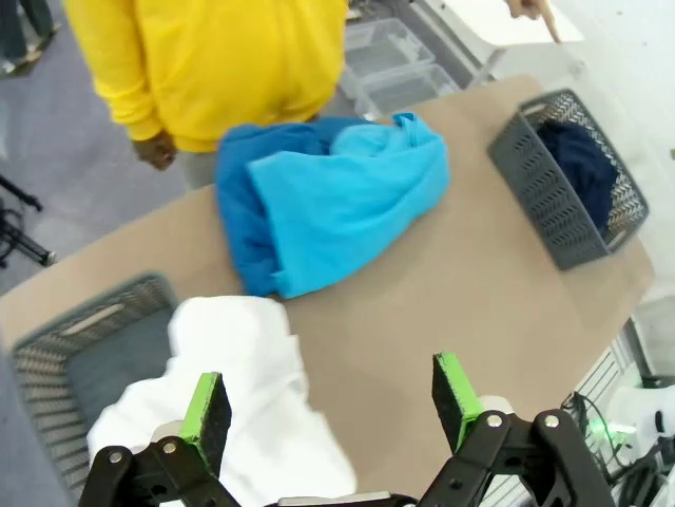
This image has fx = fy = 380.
As seen in the photo, which lies farther from the camera: the white shirt at x=247, y=424 or the spot at x=460, y=338?
Answer:
the spot at x=460, y=338
Tell me which of the spot at x=99, y=247 and the spot at x=57, y=53 is more distant from the lens.
Answer:
the spot at x=57, y=53
How far away from the viewer does the spot at x=641, y=418 sit? Give it in millimetres.
Answer:
approximately 598 millimeters
Estimate the camera's range to the spot at x=458, y=21. Give it in millimetres.
Answer:
approximately 1964 millimeters
At what distance from the camera does the spot at x=591, y=153 appear? Give it in millimetres.
Answer:
approximately 561 millimeters
